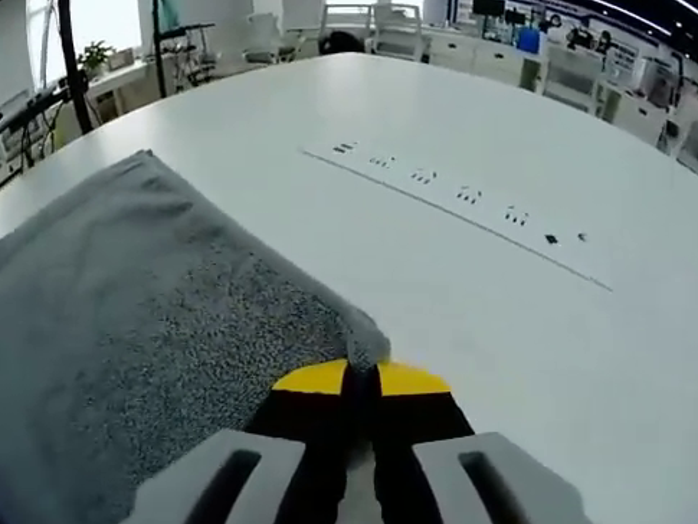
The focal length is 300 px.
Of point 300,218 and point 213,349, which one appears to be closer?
point 213,349

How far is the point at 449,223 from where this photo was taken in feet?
0.654

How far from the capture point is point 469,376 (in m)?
0.125

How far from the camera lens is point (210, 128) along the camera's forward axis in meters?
0.330

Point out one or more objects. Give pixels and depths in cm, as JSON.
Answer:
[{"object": "white inset socket strip", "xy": [459, 205], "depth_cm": 21.5}]

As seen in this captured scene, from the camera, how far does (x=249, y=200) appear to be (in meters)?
0.218

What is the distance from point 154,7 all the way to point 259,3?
293.3 cm

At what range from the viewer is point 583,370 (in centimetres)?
11.8

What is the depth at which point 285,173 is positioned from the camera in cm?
24.5

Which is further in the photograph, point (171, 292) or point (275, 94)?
point (275, 94)

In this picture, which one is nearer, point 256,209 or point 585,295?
point 585,295

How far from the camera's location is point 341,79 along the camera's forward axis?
49.5 centimetres

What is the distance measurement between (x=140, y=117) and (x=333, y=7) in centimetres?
270.0

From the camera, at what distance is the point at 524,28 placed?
6.547 feet

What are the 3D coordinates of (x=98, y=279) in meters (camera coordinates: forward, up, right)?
(0.144, -0.017, -0.157)

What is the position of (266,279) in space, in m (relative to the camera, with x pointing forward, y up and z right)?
(0.152, -0.010, -0.042)

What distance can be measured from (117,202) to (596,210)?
1.412 ft

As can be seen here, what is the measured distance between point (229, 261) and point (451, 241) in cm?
13.5
